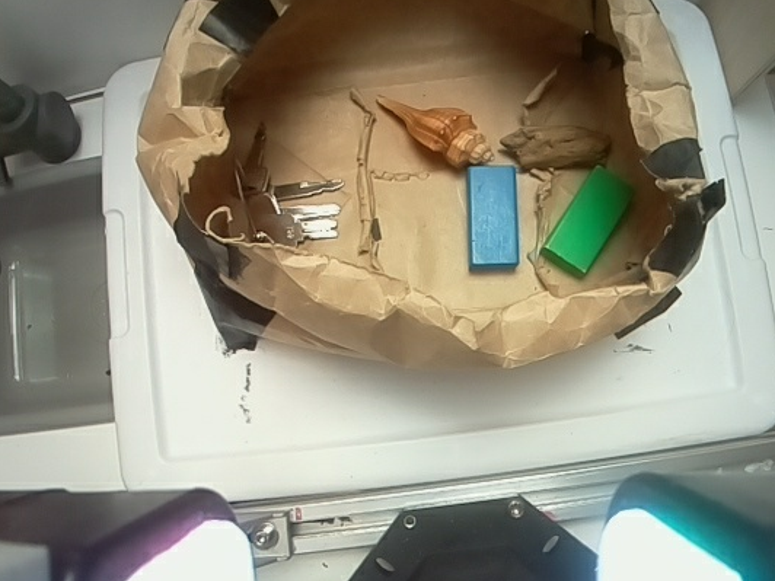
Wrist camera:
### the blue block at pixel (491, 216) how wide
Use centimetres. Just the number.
3.0

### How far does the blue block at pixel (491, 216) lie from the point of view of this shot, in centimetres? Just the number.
28.9

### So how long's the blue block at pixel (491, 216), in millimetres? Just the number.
64

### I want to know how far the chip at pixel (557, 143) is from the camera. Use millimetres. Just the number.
291

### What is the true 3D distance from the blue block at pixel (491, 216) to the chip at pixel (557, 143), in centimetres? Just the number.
6.2

